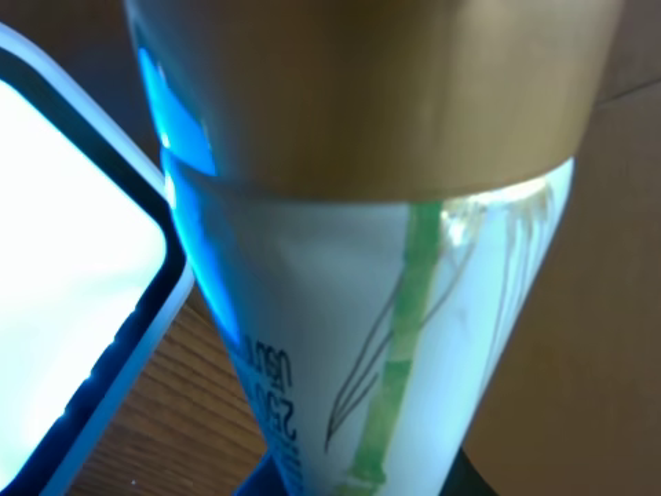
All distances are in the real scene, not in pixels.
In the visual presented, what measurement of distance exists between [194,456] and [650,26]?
267 mm

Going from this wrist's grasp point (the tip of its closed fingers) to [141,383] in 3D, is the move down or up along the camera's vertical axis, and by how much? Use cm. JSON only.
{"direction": "down", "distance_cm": 2.7}

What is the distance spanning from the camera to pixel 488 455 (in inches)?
15.66

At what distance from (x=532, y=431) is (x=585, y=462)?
83mm

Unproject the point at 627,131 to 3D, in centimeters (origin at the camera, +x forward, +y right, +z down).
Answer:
(18.0, 12.7, -5.0)

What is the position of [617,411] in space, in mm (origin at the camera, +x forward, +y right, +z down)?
(332, 225, 128)

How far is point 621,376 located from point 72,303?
339 millimetres

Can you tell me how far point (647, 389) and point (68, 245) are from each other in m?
0.371

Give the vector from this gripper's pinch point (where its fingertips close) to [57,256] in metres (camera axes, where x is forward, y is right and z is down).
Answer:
(0.011, -0.069, -0.032)

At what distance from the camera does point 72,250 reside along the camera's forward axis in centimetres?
10.8

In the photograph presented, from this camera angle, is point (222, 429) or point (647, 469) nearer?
point (222, 429)

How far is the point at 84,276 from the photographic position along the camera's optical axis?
11.0cm

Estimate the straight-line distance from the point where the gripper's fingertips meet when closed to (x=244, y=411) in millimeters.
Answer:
188

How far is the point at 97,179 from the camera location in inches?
4.47

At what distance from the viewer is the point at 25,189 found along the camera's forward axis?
101 millimetres

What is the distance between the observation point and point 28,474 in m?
0.098

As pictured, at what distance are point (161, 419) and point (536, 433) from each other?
0.305 metres

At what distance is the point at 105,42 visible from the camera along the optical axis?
16.8cm

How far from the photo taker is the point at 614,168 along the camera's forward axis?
7.59 inches

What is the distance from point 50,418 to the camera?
10.2cm

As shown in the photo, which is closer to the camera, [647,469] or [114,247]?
[114,247]

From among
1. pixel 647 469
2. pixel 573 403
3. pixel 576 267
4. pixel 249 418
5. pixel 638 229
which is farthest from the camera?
pixel 647 469

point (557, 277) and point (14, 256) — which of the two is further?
point (557, 277)

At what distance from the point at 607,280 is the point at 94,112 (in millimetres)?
255

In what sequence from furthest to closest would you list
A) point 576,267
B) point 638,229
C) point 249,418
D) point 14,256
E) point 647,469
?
point 647,469, point 249,418, point 576,267, point 638,229, point 14,256

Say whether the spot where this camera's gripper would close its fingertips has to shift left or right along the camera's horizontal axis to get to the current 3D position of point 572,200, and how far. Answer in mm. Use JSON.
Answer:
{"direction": "right", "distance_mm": 109}

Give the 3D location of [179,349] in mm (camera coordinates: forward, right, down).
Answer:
(236, -77, 52)
